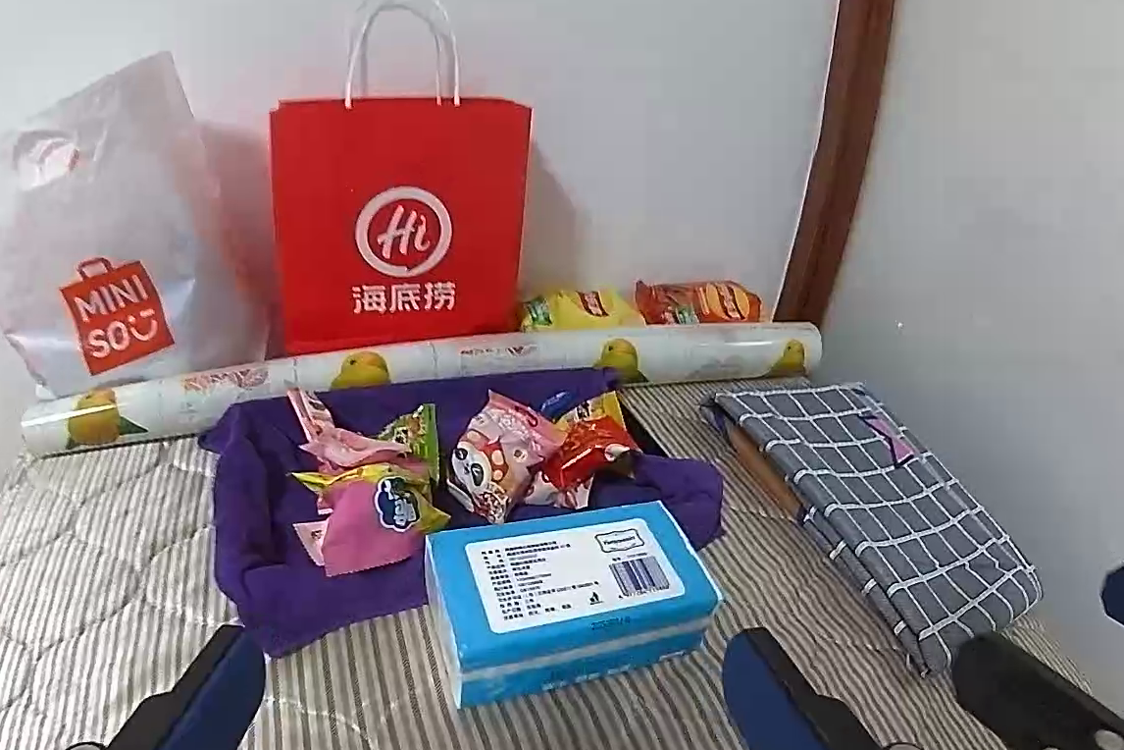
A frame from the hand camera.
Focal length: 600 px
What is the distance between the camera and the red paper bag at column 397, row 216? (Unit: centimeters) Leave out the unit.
48.8
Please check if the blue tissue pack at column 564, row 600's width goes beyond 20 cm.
Nope.
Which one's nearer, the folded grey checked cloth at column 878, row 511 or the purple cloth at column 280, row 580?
purple cloth
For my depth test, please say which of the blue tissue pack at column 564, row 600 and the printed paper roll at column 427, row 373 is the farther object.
printed paper roll
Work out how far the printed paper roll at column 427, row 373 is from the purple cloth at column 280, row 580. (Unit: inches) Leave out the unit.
9.9
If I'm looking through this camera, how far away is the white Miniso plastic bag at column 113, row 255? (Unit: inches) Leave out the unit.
15.7
